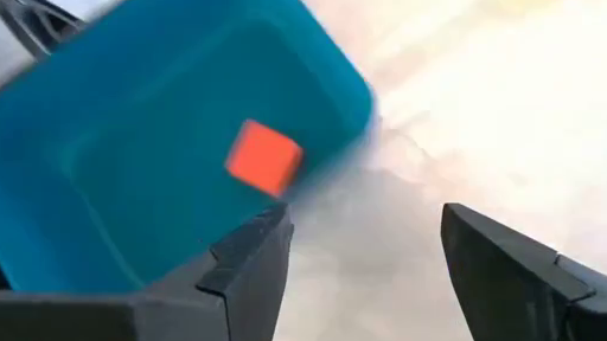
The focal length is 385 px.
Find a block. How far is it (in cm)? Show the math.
Pixel: (262, 157)
Edges: (236, 144), (295, 175)
Span in the image = sqrt((295 - 236)^2 + (175 - 144)^2) = 67 px
Actual span ≈ 3.8 cm
Distance from the camera = focal length * actual span / span in the image = 385 * 3.8 / 67 = 21.8 cm
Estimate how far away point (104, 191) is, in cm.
24.2
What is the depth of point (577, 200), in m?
0.21
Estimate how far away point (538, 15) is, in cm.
22.3
